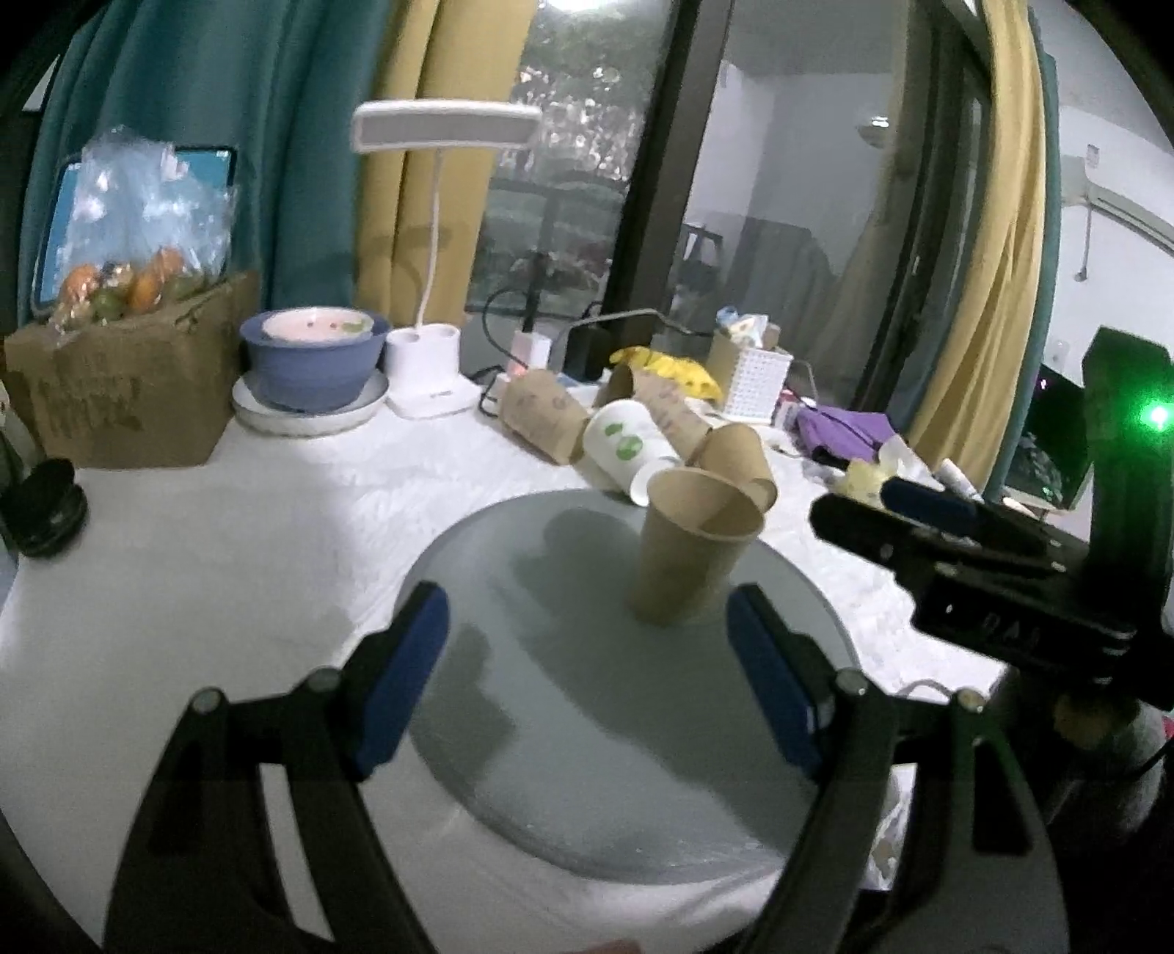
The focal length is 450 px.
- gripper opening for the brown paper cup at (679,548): 5.6 centimeters
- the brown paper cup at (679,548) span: 9.3 centimeters
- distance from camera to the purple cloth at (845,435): 59.4 centimeters
